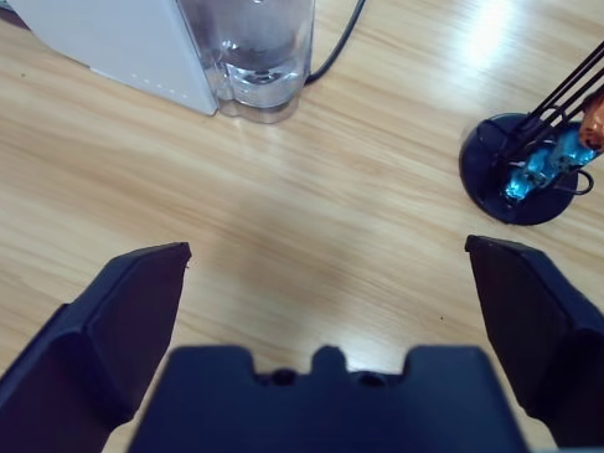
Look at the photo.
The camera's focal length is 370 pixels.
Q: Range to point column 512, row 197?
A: Roughly 12.0in.
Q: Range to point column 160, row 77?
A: Roughly 12.9in.
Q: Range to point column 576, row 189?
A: Roughly 13.0in.
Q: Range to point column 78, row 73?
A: Roughly 14.6in.
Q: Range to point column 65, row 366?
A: Roughly 2.8in.
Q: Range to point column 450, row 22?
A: Roughly 15.3in.
